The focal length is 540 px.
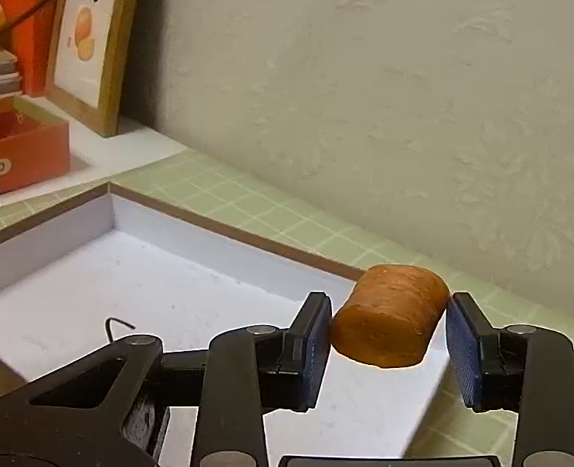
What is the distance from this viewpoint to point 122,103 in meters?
0.842

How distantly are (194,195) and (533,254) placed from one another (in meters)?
0.337

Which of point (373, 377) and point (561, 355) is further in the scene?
point (373, 377)

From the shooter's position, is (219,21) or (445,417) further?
(219,21)

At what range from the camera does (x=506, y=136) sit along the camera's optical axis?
429mm

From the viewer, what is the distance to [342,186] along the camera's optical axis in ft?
1.876

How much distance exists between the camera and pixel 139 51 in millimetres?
776

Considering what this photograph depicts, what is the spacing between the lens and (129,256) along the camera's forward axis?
0.463 meters

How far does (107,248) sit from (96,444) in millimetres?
431

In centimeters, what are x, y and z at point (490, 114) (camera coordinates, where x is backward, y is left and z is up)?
(-43.4, -17.0, 9.9)

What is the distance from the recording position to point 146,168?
2.054 feet

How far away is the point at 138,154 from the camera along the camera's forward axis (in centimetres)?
68.2

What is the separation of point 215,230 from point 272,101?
0.227 m

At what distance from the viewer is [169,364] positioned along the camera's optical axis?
0.097 meters

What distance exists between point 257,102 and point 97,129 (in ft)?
0.859

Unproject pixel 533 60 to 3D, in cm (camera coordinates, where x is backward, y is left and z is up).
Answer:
(-39.2, -19.4, 13.6)

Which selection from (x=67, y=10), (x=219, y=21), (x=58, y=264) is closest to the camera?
(x=58, y=264)

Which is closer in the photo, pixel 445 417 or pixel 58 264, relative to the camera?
pixel 445 417

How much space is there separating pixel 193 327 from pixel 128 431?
0.318 m

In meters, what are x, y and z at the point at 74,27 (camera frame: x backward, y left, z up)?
(-0.781, 0.347, 0.306)

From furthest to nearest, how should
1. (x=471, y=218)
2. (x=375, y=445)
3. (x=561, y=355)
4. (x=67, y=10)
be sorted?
(x=67, y=10) > (x=471, y=218) > (x=375, y=445) > (x=561, y=355)

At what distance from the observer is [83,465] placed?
0.199ft

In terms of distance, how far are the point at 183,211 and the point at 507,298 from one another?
27.8 centimetres
